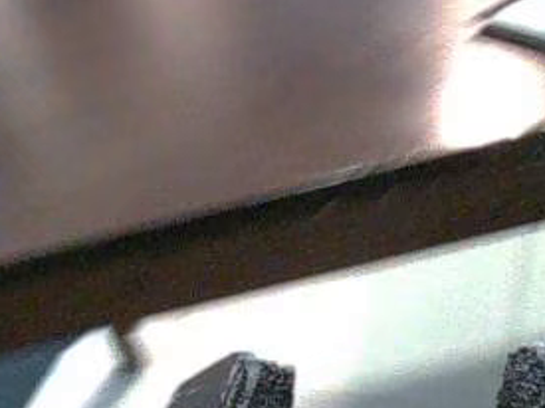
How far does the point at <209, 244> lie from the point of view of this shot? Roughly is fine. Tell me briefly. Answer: About 15 in.
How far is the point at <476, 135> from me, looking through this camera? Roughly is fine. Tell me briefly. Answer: It's roughly 15 in from the lens.
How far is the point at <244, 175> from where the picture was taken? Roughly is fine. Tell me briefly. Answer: 16 in.
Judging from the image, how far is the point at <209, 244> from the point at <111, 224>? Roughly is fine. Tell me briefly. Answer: ~2 in
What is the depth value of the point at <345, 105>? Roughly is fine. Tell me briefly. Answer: The camera is 17 in from the point at <345, 105>.
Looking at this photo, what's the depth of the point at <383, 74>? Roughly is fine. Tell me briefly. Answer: Close to 17 in.
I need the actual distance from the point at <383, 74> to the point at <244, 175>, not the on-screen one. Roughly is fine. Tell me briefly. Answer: roughly 4 in
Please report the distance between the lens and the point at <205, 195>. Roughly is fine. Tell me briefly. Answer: It's 15 in away.
